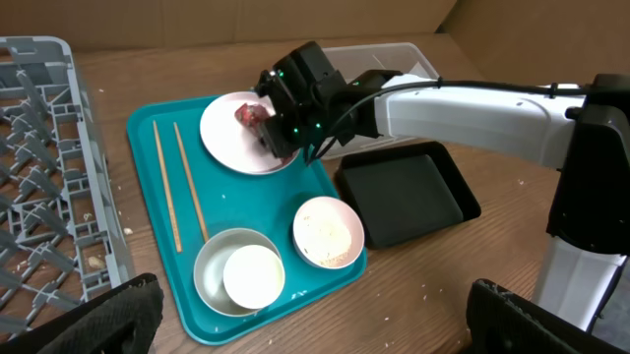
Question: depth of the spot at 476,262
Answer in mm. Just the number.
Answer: 632

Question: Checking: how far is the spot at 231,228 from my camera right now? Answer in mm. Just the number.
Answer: 510

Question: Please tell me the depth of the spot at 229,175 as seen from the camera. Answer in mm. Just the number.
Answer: 553

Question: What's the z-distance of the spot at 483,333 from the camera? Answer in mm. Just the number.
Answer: 87

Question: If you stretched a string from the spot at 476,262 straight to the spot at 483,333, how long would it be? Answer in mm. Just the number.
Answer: 622

